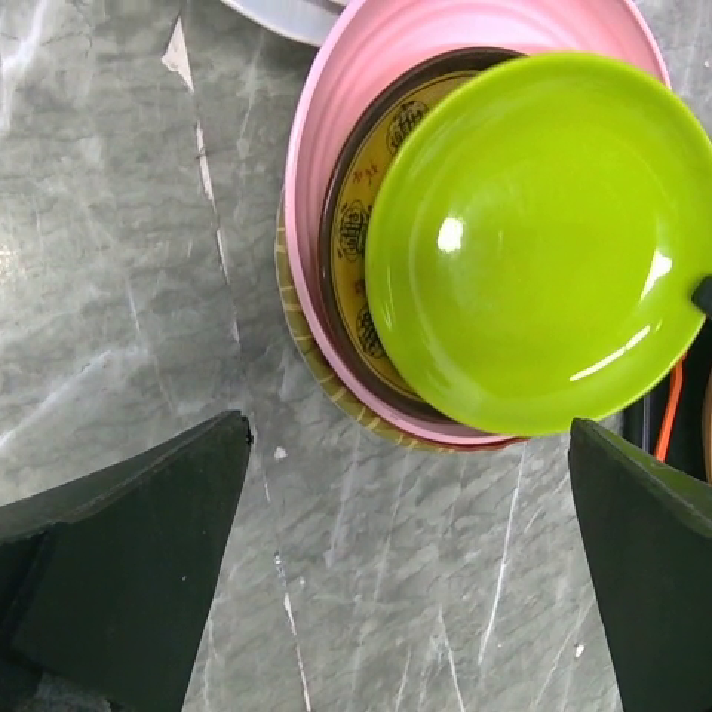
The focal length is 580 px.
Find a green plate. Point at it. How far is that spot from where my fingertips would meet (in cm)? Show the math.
Where the fingertips would meet: at (408, 428), depth ≈ 14.9 cm
Green plate: at (546, 233), depth ≈ 23.6 cm
Ahead = object depth - fingertip depth = 23.6 - 14.9 = 8.7 cm
Right of the fingertips ≈ 5.3 cm
Down from the fingertips ≈ -6.9 cm
Distance = sqrt(ahead^2 + right^2 + down^2) = sqrt(8.7^2 + 5.3^2 + (-6.9)^2) = 12.3 cm
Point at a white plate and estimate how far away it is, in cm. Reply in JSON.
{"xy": [306, 21], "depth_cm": 20.0}
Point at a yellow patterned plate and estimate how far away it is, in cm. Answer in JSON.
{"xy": [392, 117], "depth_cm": 20.9}
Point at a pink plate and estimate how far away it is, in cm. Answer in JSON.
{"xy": [381, 37], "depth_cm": 19.8}
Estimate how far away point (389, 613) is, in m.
0.29
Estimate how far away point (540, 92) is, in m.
0.21
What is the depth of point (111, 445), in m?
0.22
